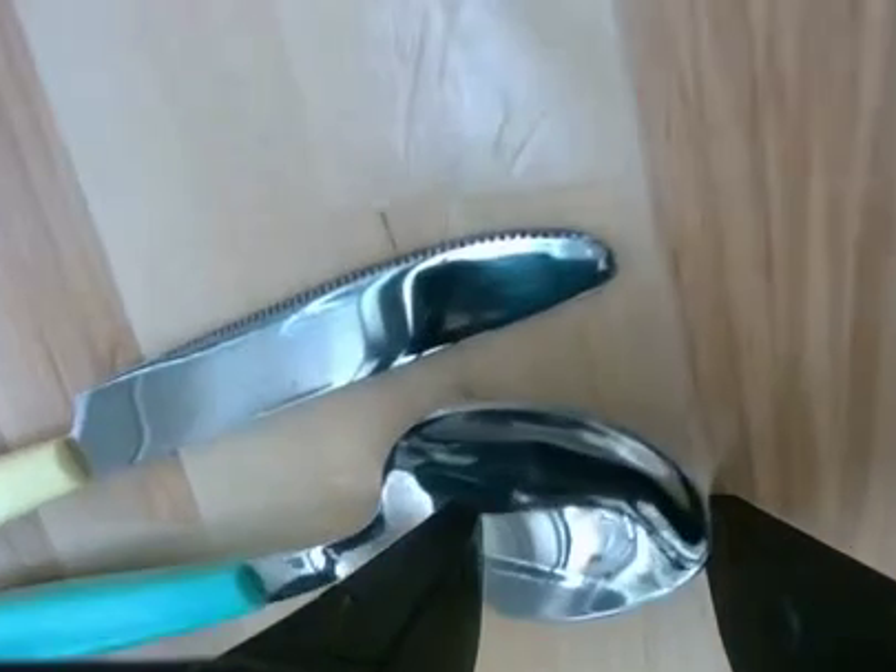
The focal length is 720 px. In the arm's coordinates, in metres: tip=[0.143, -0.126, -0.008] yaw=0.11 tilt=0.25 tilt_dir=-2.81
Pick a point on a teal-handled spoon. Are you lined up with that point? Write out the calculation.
Teal-handled spoon: pixel (554, 498)
Spot straight below the gripper: (603, 524)
Error right in the picture ≈ -0.008 m
Error up in the picture ≈ 0.003 m
Picture right, in the arm's axes = (cos(yaw), sin(yaw)) = (cos(0.11), sin(0.11)) = (0.994, 0.110)
Picture up, in the arm's axes = (-sin(yaw), cos(yaw)) = (-0.110, 0.994)
Move = error right * picture right + error up * picture up = -0.008 * (0.994, 0.110) + 0.003 * (-0.110, 0.994) = (-0.008, 0.002) m
Goal = tip + move = (0.143, -0.126) + (-0.008, 0.002) = (0.135, -0.124) m
Length of the move = sqrt((-0.008)^2 + 0.002^2) = 0.008 m
Lined up (within 0.02 m)? 0.008 < 0.02, so yes
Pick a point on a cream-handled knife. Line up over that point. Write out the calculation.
Cream-handled knife: pixel (344, 352)
Spot straight below the gripper: (603, 524)
Error right in the picture ≈ -0.045 m
Error up in the picture ≈ 0.023 m
Picture right, in the arm's axes = (cos(yaw), sin(yaw)) = (cos(0.11), sin(0.11)) = (0.994, 0.110)
Picture up, in the arm's axes = (-sin(yaw), cos(yaw)) = (-0.110, 0.994)
Move = error right * picture right + error up * picture up = -0.045 * (0.994, 0.110) + 0.023 * (-0.110, 0.994) = (-0.047, 0.018) m
Goal = tip + move = (0.143, -0.126) + (-0.047, 0.018) = (0.096, -0.108) m
Length of the move = sqrt((-0.047)^2 + 0.018^2) = 0.050 m
Lined up before moving (within 0.02 m)? 0.050 >= 0.02, so no
